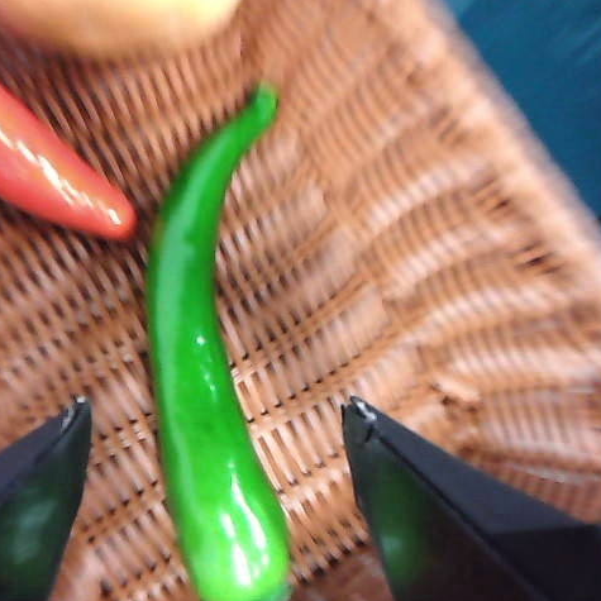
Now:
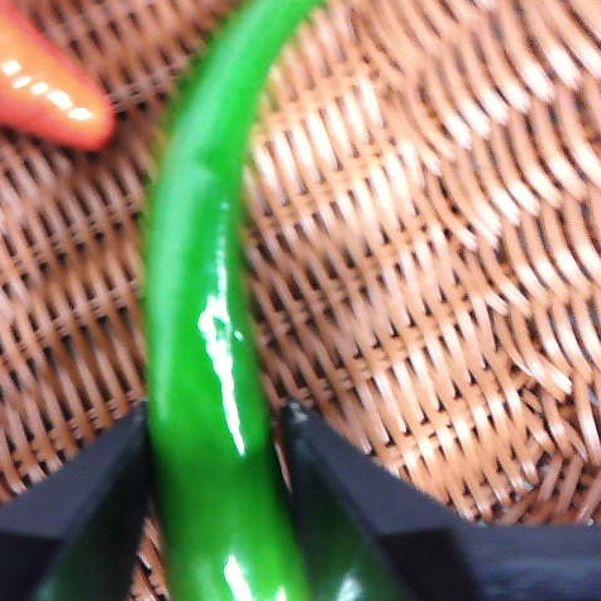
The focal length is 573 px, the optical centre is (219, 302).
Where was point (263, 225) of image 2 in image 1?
[246, 290]
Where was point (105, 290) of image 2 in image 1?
[130, 341]
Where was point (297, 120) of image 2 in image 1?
[268, 216]
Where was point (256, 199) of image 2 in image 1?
[240, 271]
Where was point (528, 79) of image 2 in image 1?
[425, 185]
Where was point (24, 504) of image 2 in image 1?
on the gripper
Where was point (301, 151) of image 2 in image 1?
[272, 237]
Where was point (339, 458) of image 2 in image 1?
on the gripper
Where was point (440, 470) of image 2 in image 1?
hidden
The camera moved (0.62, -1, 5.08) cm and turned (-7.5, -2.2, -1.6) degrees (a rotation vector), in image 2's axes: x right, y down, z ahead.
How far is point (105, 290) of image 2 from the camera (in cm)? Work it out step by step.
Match in image 1: (130, 341)
Lens distortion: small
With the camera's turn undone = (130, 341) rotated by (7.5, 2.2, 1.6) degrees = (152, 264)
Shift in x = 152 - 105 = 47 px
Pixels from centre = 152 - 219 = -67 px
Depth = (focal length * move right - pixels from centre * move ahead) / shift = (573 * 0.62 - (-67) * 5.08) / 47 = (355.26 - (-340.36)) / 47 = 695.62 / 47 = 14.8 cm
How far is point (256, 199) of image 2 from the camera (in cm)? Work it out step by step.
Match in image 1: (240, 271)
Lens distortion: small
With the camera's turn undone = (240, 271) rotated by (7.5, 2.2, 1.6) degrees = (265, 196)
Shift in x = 265 - 256 = 9 px, too small to triangulate
Estimated depth ~ 14.7 cm
